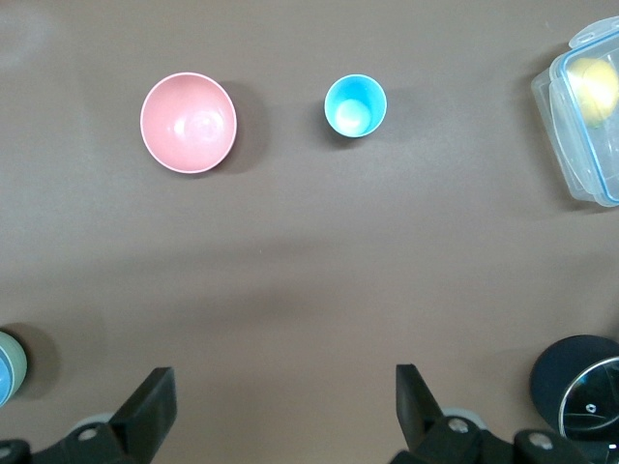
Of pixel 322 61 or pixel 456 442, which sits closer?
pixel 456 442

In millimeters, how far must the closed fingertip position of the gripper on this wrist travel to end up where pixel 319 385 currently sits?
468

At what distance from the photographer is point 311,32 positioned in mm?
529

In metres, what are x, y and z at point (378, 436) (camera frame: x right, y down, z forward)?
(0.107, 0.327, 0.598)

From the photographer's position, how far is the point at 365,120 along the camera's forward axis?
0.539 metres

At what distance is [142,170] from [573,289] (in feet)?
2.199

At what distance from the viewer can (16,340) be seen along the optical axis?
2.032ft

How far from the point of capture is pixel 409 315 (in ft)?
1.868

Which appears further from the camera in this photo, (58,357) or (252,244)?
(58,357)

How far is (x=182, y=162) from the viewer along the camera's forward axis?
0.538 metres

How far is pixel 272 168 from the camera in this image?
1.827 ft

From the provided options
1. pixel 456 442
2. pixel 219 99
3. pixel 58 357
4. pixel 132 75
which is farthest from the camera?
pixel 58 357

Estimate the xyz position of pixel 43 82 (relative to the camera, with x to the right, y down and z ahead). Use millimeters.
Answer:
(-410, -230, 565)

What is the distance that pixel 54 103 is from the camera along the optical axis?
56.7cm

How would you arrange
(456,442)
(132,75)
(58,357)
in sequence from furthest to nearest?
1. (58,357)
2. (132,75)
3. (456,442)

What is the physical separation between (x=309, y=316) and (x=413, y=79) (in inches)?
14.97

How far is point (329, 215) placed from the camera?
1.835 feet

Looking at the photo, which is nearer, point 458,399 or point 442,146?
point 442,146

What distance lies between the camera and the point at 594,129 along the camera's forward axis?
466mm

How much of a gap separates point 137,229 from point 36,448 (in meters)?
0.435

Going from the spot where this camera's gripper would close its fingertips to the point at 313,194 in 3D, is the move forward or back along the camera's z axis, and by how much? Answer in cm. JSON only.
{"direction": "forward", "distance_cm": 39.4}

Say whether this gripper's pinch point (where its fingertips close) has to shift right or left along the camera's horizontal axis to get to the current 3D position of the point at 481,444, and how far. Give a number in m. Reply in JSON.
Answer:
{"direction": "right", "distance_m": 0.056}

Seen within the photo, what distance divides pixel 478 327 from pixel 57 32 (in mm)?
772

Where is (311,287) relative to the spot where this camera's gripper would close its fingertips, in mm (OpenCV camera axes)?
(11, 23, 411)

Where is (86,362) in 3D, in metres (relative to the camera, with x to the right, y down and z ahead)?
(-0.376, 0.214, 0.618)

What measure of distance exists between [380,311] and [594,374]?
283 millimetres

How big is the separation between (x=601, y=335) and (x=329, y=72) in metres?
0.561
